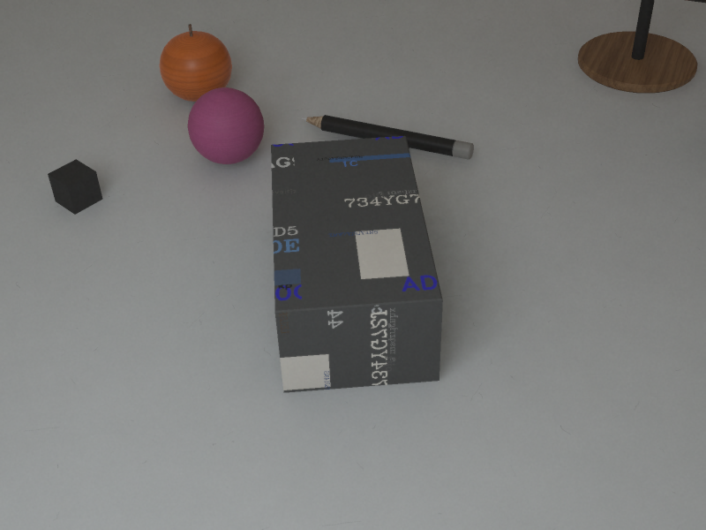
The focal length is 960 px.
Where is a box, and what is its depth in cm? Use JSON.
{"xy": [352, 267], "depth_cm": 54.3}
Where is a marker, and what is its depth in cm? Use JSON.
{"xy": [379, 131], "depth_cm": 75.1}
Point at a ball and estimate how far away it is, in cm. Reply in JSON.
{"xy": [226, 125], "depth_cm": 70.2}
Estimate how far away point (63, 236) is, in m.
0.68
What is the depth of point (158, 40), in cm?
90.5
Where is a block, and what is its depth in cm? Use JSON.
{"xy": [75, 186], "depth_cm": 68.7}
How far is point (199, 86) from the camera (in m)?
0.79
